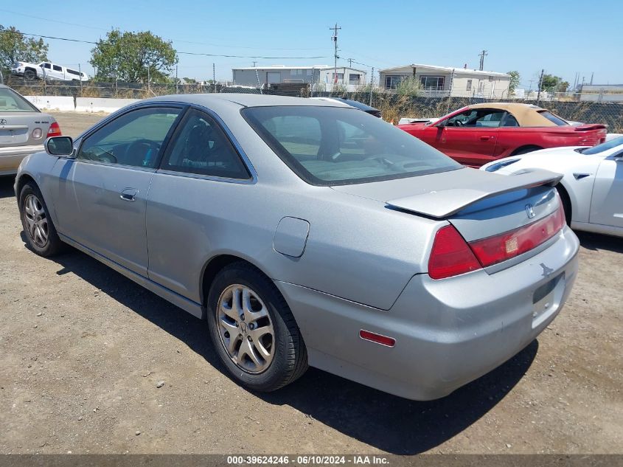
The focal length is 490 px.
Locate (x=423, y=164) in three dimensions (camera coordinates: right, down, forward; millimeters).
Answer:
(701, -433, 3076)

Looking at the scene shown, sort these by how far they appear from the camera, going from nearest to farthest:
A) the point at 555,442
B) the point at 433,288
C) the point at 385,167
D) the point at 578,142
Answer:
the point at 433,288
the point at 555,442
the point at 385,167
the point at 578,142

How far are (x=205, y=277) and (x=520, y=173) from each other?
1978mm

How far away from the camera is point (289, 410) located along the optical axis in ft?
8.69

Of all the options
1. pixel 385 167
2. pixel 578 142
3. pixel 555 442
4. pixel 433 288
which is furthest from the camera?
pixel 578 142

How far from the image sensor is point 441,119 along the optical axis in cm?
1007

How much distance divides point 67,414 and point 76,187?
1.95m

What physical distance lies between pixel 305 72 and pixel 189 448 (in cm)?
7017

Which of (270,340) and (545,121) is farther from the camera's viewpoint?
(545,121)

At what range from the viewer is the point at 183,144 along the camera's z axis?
3170 millimetres

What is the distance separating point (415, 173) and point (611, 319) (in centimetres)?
212

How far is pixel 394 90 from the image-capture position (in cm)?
2377

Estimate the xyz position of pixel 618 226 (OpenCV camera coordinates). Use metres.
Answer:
(3.26, -0.07, 5.22)

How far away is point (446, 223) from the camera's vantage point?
82.4 inches

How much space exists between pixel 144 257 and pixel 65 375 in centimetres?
86

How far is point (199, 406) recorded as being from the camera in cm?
265

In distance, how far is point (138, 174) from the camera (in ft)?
11.0

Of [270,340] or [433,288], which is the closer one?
[433,288]

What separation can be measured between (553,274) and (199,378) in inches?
80.2

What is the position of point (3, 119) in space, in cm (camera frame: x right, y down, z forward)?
(-428, -158, 682)

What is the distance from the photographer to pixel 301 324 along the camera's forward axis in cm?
239

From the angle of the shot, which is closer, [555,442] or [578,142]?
[555,442]

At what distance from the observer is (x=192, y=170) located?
3.06 meters
